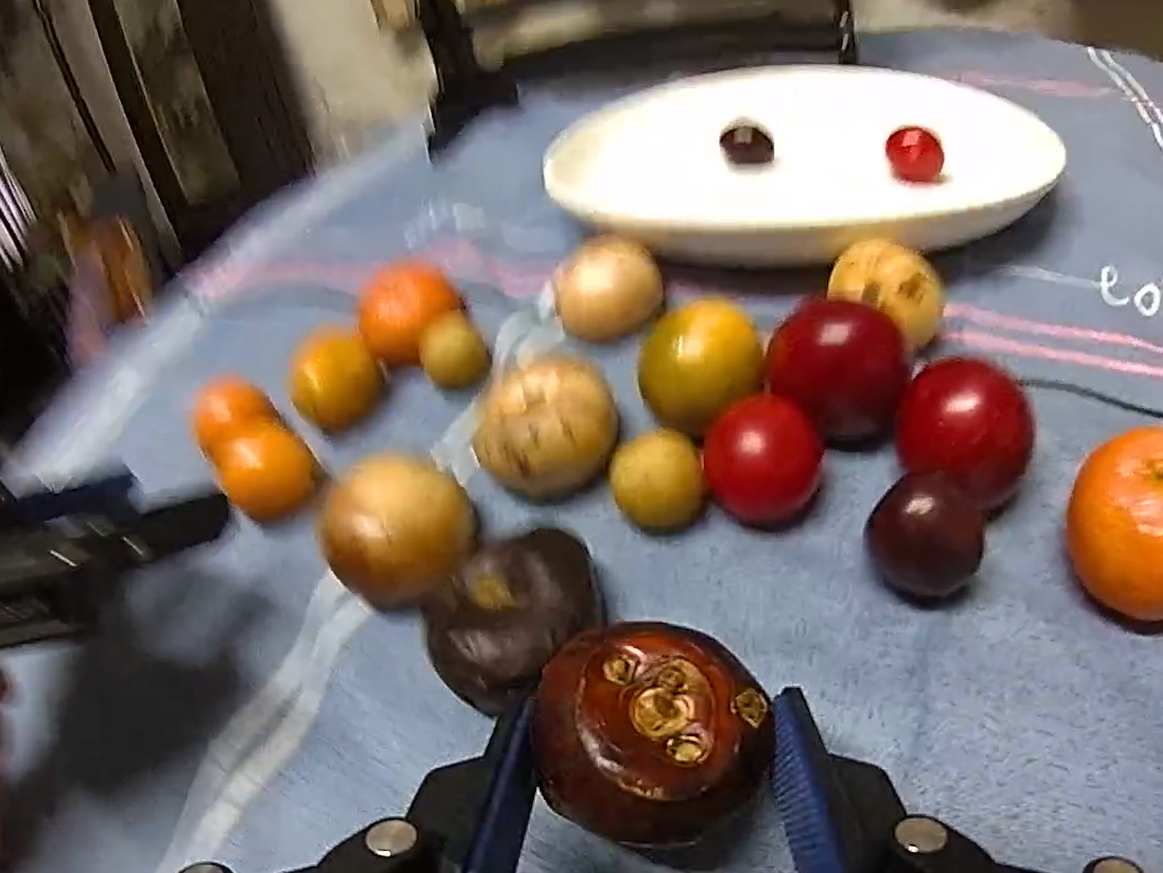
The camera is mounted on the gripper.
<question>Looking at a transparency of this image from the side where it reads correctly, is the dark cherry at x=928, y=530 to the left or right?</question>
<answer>Right.</answer>
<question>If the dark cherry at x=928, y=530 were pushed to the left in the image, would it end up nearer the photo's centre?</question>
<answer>Yes.</answer>
